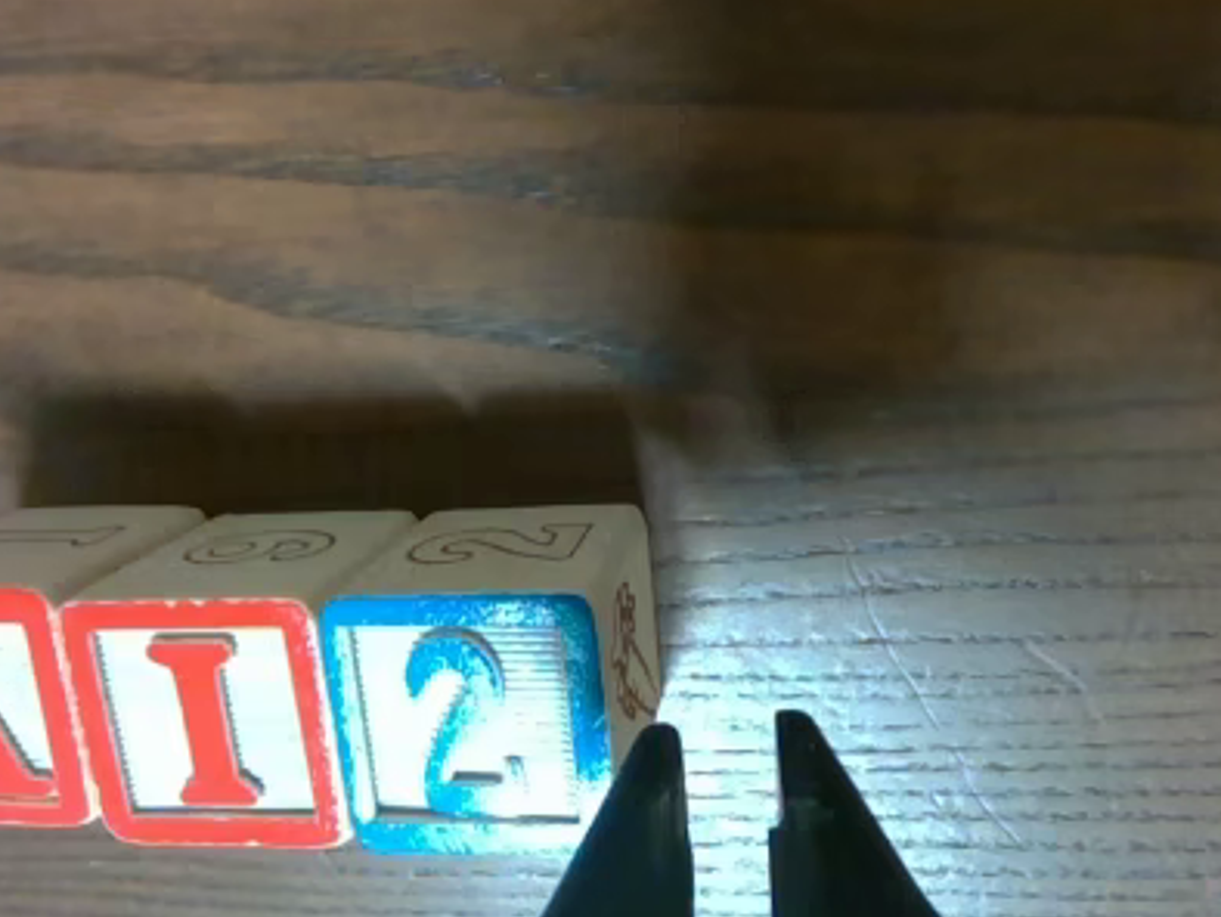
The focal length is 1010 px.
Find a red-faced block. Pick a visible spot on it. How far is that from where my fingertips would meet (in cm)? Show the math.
Where the fingertips would meet: at (696, 810), depth ≈ 9.5 cm
Red-faced block: at (190, 633), depth ≈ 10.4 cm
Ahead = object depth − fingertip depth = 10.4 − 9.5 = 0.9 cm
Right of the fingertips ≈ -5.3 cm
Down from the fingertips ≈ -1.5 cm
Total distance = √(ahead² + right² + down²) = √(0.9² + (-5.3)² + (-1.5)²) = 5.6 cm
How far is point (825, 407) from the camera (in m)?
0.12
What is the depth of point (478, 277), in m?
0.12
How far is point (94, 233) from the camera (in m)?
0.13
